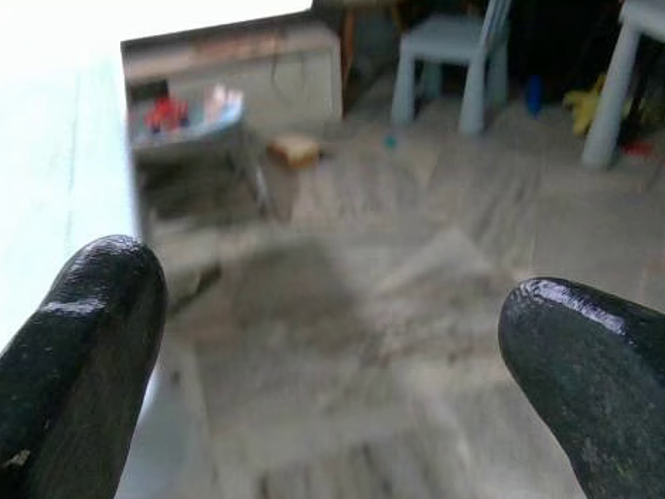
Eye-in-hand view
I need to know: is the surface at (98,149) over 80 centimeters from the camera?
Nope.
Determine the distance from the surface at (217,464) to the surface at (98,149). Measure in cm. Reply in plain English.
Straight-line distance, the surface at (217,464) to the surface at (98,149): 72.5 centimeters.
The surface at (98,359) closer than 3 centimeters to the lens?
Nope.
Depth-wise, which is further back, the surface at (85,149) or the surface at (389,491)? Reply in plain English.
Given the surface at (85,149) and the surface at (389,491), the farther one from the lens is the surface at (389,491).
